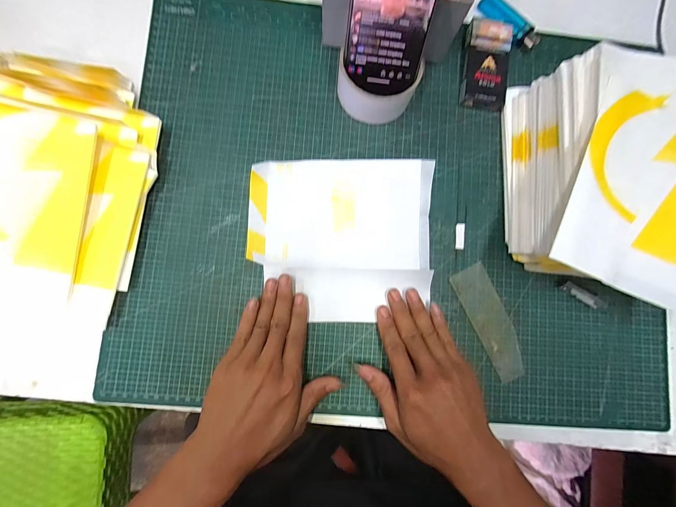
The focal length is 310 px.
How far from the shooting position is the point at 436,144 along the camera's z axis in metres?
0.357

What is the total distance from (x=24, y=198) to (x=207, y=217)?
0.145 meters

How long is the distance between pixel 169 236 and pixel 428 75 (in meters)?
0.340

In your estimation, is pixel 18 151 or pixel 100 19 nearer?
pixel 18 151

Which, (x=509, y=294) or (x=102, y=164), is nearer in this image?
(x=102, y=164)

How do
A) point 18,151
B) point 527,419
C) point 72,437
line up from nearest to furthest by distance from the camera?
1. point 18,151
2. point 527,419
3. point 72,437

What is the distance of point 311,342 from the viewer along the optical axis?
323 mm

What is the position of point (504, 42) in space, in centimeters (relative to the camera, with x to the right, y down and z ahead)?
(18.7, -23.8, 35.4)

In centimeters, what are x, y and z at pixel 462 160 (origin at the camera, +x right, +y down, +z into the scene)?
(14.1, -10.6, 35.7)

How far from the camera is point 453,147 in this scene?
0.359m

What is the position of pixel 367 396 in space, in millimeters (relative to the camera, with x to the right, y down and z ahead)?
(30, 146, 320)

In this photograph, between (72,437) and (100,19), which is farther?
(72,437)

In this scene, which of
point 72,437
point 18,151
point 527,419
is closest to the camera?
point 18,151

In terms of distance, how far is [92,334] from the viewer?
0.302 meters

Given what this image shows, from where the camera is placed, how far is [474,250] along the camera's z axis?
34.5cm

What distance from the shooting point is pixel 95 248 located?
293mm

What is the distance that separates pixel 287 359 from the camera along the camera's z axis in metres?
0.297

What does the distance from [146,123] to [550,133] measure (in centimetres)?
40.2

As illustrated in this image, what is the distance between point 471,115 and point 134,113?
0.358 metres

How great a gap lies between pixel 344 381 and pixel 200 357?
0.147 metres

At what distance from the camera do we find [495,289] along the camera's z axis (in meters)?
0.341

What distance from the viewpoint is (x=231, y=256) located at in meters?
0.326

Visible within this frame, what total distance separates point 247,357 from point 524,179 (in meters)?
0.334
